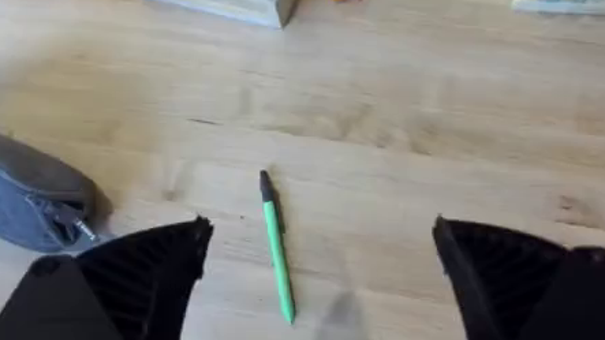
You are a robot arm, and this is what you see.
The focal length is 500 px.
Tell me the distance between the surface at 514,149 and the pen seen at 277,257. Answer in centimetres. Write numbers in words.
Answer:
twenty-four centimetres
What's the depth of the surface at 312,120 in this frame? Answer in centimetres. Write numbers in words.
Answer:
fifty-one centimetres
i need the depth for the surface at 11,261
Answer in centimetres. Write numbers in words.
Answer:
fifty-one centimetres
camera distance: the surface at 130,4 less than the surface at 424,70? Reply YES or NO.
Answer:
NO
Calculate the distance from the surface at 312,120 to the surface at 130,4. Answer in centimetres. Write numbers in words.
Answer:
twenty-seven centimetres
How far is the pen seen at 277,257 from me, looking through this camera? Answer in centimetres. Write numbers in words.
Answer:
forty-six centimetres
